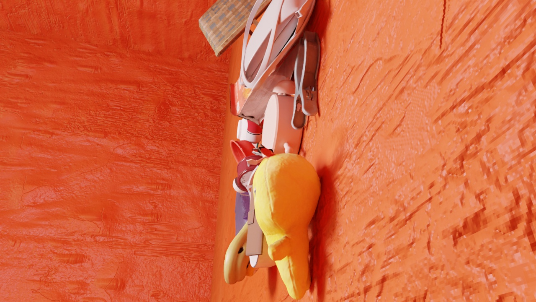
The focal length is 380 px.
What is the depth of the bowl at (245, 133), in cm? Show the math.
Edge pixels: (241, 119), (254, 146)
Real size ≈ 9.5 cm
Apparent size = √((254 - 241)² + (146 - 119)²) = 30 px
Depth = focal length · real size / apparent size = 380 · 9.5 / 30 = 120.3 cm
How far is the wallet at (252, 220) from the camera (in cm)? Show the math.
Edge pixels: (252, 185), (249, 255)
Real size ≈ 11.2 cm
Apparent size = √((252 - 249)² + (255 - 185)²) = 70 px
Depth = focal length · real size / apparent size = 380 · 11.2 / 70 = 60.8 cm
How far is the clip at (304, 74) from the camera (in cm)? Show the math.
Edge pixels: (307, 31), (302, 128)
Real size ≈ 15.7 cm
Apparent size = √((307 - 302)² + (128 - 31)²) = 97 px
Depth = focal length · real size / apparent size = 380 · 15.7 / 97 = 61.5 cm
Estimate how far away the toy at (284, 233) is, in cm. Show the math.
Edge pixels: (291, 153), (291, 297)
Real size ≈ 19.8 cm
Apparent size = 297 - 153 = 144 px
Depth = focal length · real size / apparent size = 380 · 19.8 / 144 = 52.2 cm
